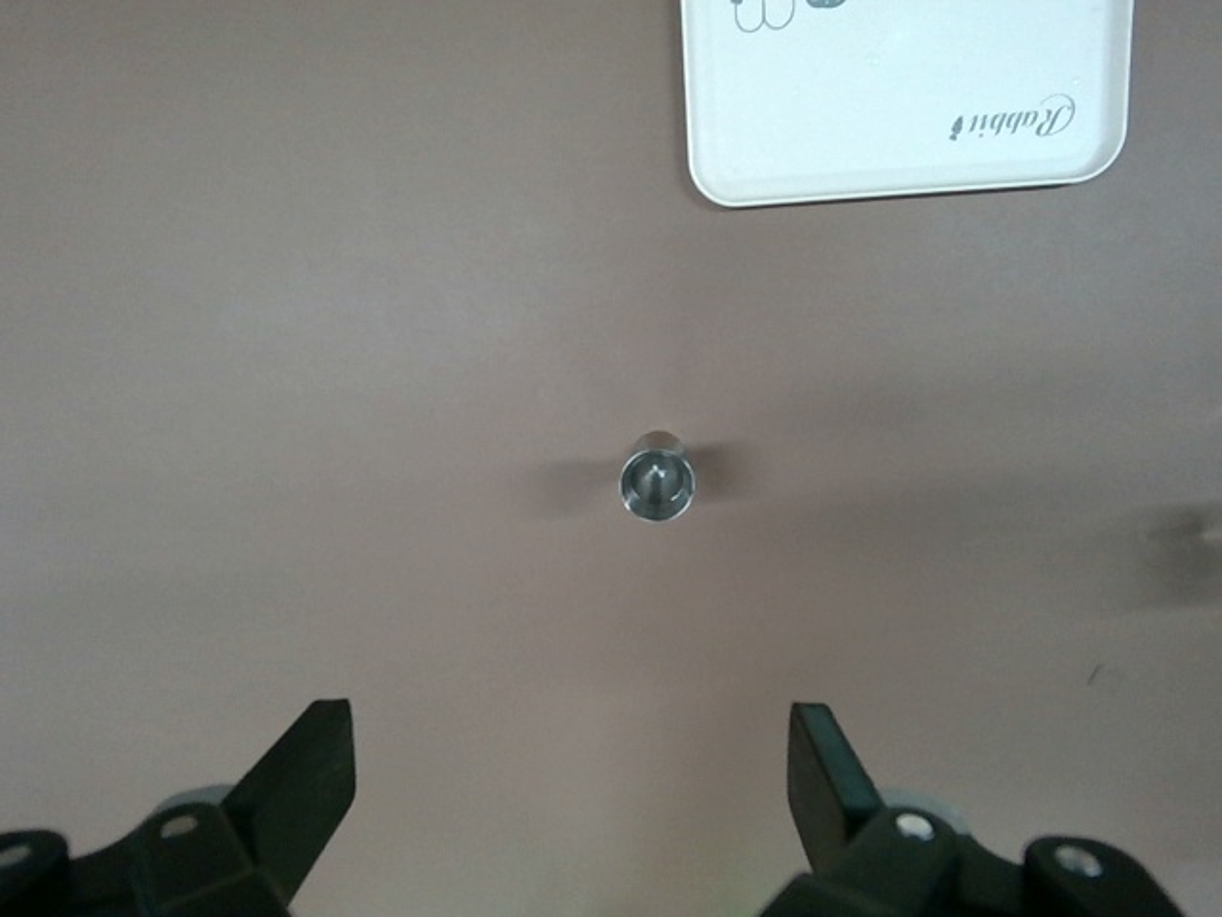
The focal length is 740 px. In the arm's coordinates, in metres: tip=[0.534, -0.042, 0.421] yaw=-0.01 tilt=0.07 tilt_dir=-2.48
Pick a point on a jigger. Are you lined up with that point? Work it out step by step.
Jigger: at (655, 478)
Going straight down, the gripper lands at: (626, 501)
Offset right in the image ≈ 0.018 m
Offset up in the image ≈ 0.014 m
Image right, in the arm's axes = (cos(yaw), sin(yaw)) = (cos(-0.01), sin(-0.01)) = (1.000, -0.010)
Image up, in the arm's axes = (-sin(yaw), cos(yaw)) = (0.010, 1.000)
Move = offset right · image right + offset up · image up = 0.018 · (1.000, -0.010) + 0.014 · (0.010, 1.000) = (0.018, 0.014) m
Target = tip + move = (0.534, -0.042) + (0.018, 0.014) = (0.552, -0.028) m
Distance to move = √(0.018² + 0.014²) = 0.023 m
Lined up (within 0.02 m)? 0.023 ≥ 0.02, so no
